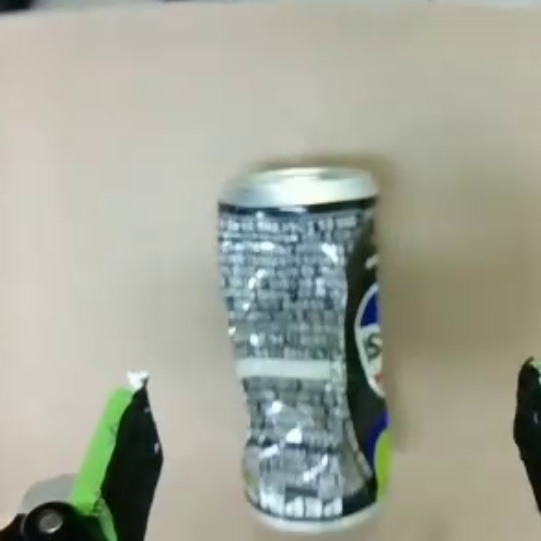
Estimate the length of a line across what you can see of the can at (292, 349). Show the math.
Real size ≈ 4.8 cm
Endpoints: (235, 353), (382, 345)
Size in the image = √((382 - 235)² + (353 - 345)²) = 147 px
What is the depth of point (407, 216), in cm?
23.8
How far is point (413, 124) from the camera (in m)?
0.23
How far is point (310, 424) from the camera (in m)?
0.20
